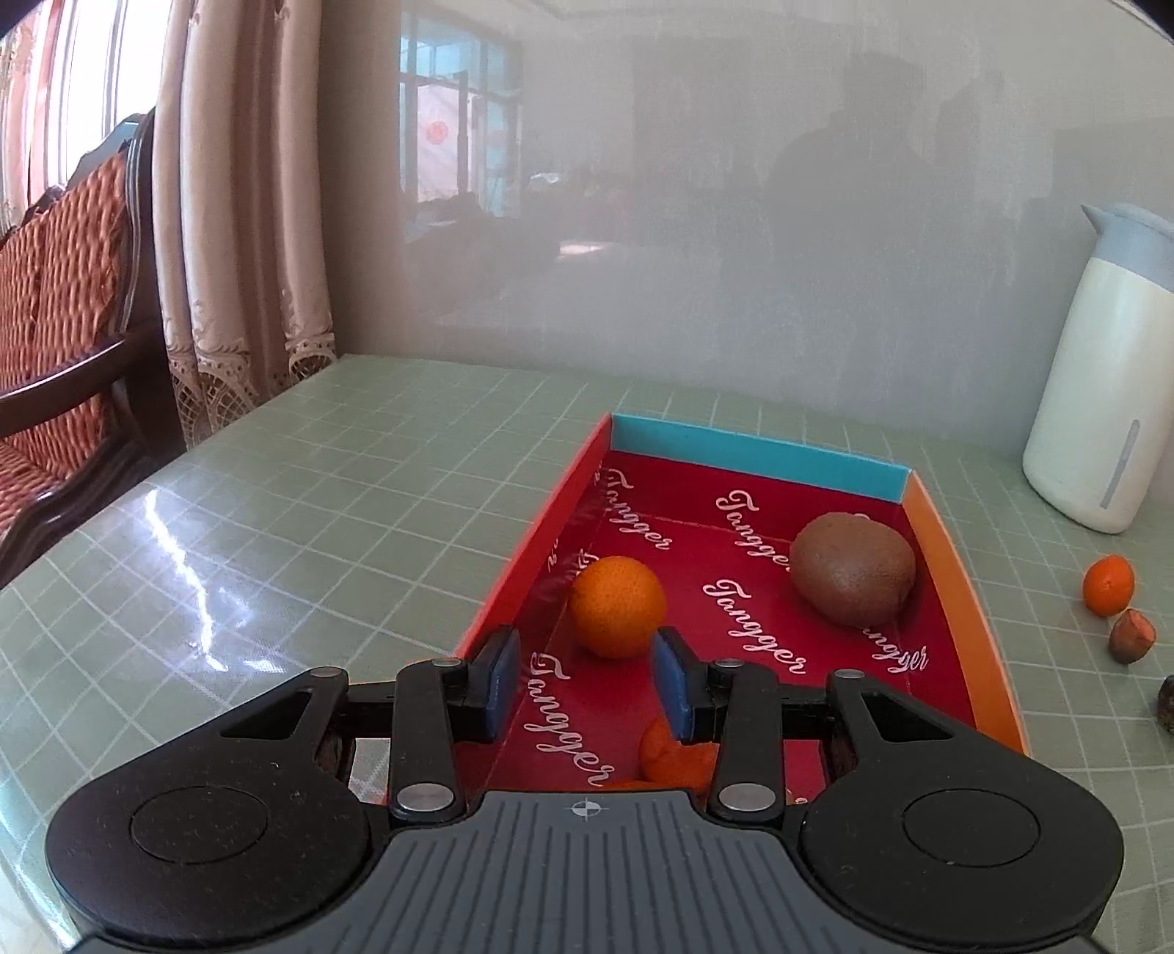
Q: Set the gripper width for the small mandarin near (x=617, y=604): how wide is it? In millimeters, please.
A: 36
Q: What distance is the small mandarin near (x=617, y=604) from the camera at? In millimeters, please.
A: 199
